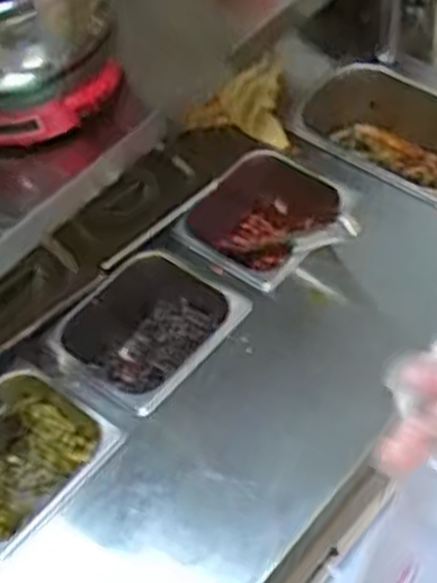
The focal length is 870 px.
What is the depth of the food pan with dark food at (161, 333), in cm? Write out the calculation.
Edge pixels: (82, 387), (197, 273)
Physical size ≈ 17.5 cm
Size in the image = √((197 - 82)² + (387 - 273)²) = 162 px
Depth = focal length × physical size / size in the image = 870 × 17.5 / 162 = 94.0 cm
